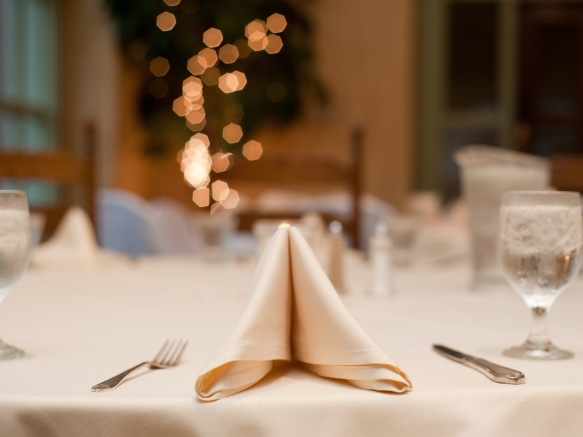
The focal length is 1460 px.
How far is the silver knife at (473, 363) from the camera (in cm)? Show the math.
Edge pixels: (433, 348), (525, 380)
Real size parallel to the image plane ≈ 9.0 cm
Size in the image = √((525 − 433)² + (380 − 348)²) = 97 px
Depth = focal length × real size / size in the image = 1460 × 9.0 / 97 = 135.5 cm
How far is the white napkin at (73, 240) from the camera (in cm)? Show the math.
Edge pixels: (31, 258), (127, 259)
Real size parallel to the image plane ≈ 15.9 cm
Size in the image = √((127 − 31)² + (259 − 258)²) = 96 px
Depth = focal length × real size / size in the image = 1460 × 15.9 / 96 = 241.8 cm
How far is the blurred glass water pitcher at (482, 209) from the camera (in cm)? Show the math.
Edge pixels: (484, 145), (504, 283)
Real size parallel to the image plane ≈ 18.2 cm
Size in the image = √((504 − 484)² + (283 − 145)²) = 139 px
Depth = focal length × real size / size in the image = 1460 × 18.2 / 139 = 191.2 cm
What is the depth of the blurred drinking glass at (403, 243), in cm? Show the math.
Edge pixels: (401, 214), (408, 264)
Real size parallel to the image plane ≈ 9.1 cm
Size in the image = √((408 − 401)² + (264 − 214)²) = 50 px
Depth = focal length × real size / size in the image = 1460 × 9.1 / 50 = 265.7 cm
